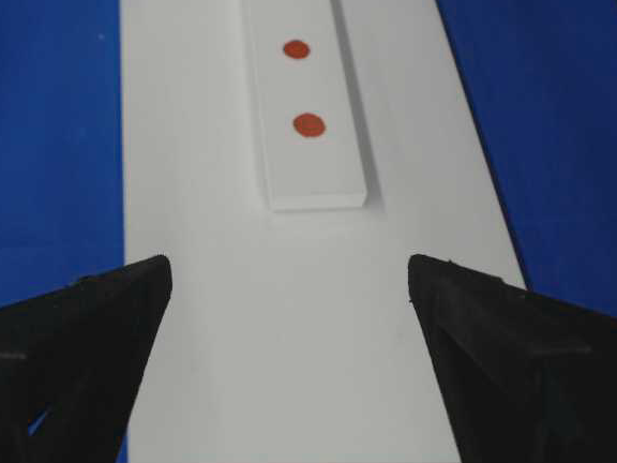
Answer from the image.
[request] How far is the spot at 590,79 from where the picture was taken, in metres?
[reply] 0.477 metres
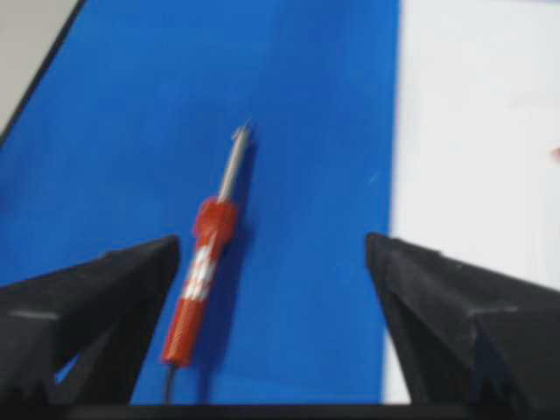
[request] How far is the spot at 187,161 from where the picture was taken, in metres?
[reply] 0.393 metres
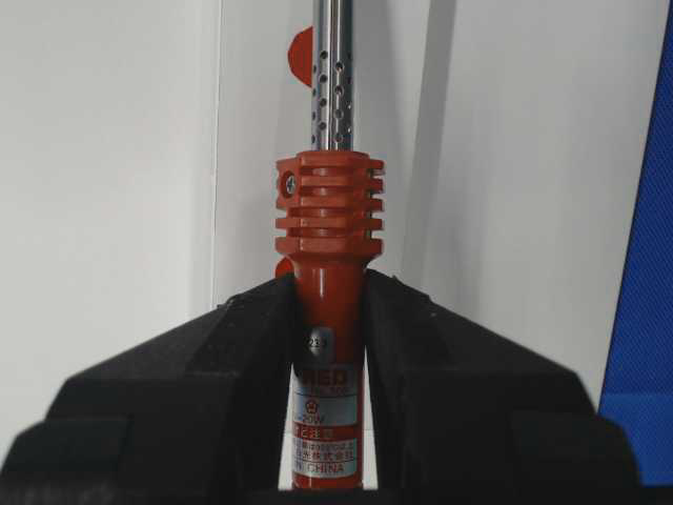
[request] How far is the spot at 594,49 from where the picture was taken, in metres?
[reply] 0.222 metres
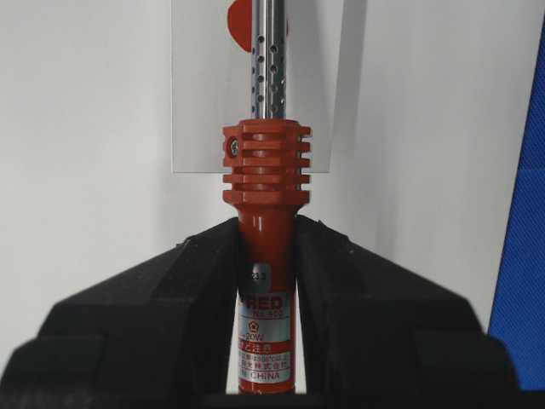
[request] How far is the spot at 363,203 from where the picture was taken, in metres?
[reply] 0.234 metres
